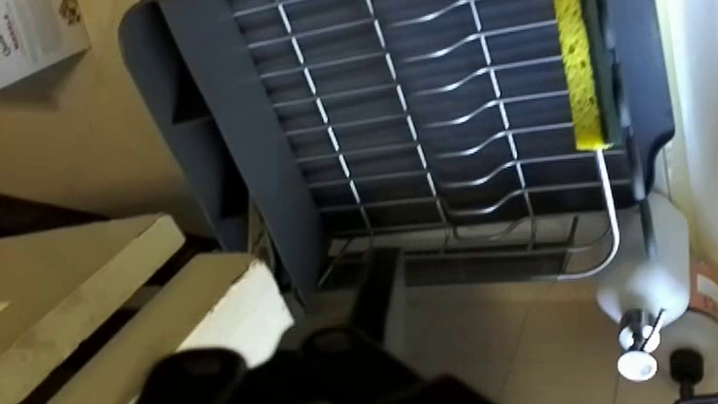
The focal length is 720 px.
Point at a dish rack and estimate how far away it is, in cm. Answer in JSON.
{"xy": [341, 57], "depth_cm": 63.6}
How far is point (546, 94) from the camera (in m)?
0.600
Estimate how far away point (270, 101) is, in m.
0.679
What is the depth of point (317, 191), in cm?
72.6
